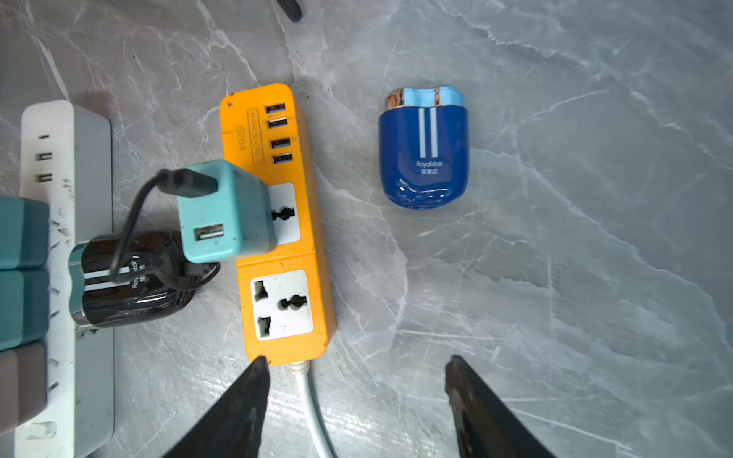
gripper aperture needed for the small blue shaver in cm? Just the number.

5.4

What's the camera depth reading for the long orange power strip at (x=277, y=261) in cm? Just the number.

15.3

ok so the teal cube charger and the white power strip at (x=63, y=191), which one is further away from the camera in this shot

white power strip

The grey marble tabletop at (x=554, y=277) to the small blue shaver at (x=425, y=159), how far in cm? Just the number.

11.7

